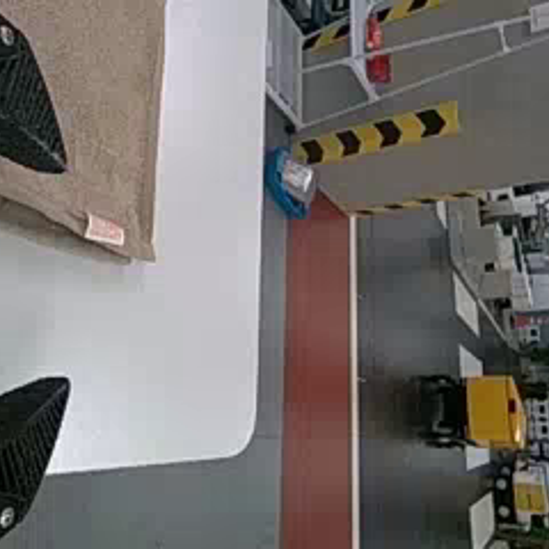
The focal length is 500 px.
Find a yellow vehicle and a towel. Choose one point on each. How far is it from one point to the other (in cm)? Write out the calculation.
Yellow vehicle: at (474, 415), depth ≈ 411.7 cm
Towel: at (97, 40), depth ≈ 32.5 cm
Difference across the image ≈ 235.7 cm
Depth difference = 411.7 - 32.5 = 379.2 cm
Straight-line distance = √(difference across the image² + depth difference²) = √(235.7² + 379.2²) = 446.5 cm
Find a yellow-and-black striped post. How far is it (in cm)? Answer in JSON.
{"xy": [406, 129], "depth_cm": 218.5}
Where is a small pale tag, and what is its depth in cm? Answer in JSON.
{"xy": [104, 232], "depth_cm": 28.8}
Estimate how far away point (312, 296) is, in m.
2.557
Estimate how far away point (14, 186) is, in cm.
23.8
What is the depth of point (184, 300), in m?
0.391
